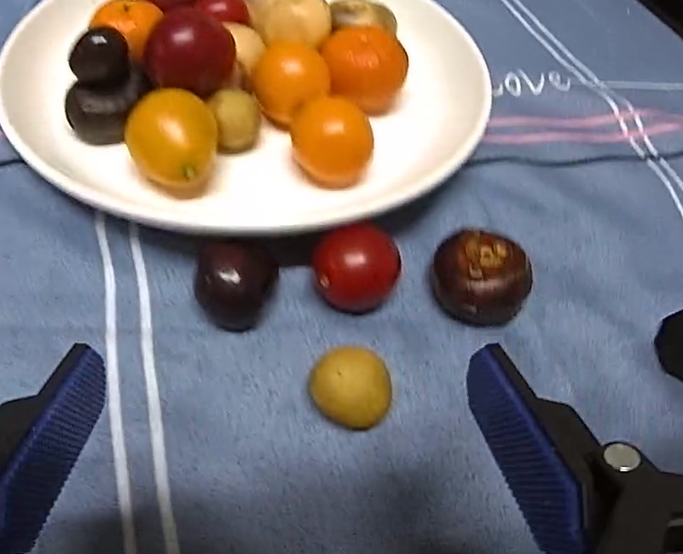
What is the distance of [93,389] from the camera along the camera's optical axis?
105 millimetres

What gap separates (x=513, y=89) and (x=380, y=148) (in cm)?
11.7

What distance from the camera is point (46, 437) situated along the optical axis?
8.1 cm

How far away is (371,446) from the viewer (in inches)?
6.70

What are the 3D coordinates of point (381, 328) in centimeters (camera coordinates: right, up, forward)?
(1.5, -2.0, 19.8)

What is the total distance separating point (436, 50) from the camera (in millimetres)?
282

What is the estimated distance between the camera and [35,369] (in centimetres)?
16.1

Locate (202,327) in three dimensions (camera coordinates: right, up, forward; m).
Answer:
(-0.050, -0.019, 0.186)

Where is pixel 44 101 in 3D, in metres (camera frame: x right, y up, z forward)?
(-0.146, 0.084, 0.218)

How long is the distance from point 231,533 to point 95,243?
12.1cm

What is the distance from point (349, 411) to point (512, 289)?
8.0 cm

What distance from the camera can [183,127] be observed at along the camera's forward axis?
7.39 inches

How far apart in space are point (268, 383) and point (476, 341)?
0.082 metres

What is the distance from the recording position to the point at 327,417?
0.174 metres

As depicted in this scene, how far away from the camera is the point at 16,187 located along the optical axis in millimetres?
191

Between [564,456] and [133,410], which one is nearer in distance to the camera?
[564,456]

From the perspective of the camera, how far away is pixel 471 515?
160 millimetres

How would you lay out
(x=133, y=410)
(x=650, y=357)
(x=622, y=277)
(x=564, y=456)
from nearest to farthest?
(x=564, y=456) → (x=133, y=410) → (x=650, y=357) → (x=622, y=277)

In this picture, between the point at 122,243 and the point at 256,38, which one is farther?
the point at 256,38

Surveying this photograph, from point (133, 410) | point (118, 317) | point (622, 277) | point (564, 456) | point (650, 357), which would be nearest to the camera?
point (564, 456)

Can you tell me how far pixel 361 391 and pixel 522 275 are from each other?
0.269ft

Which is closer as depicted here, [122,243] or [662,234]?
[122,243]

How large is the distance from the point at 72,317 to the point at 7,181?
73mm
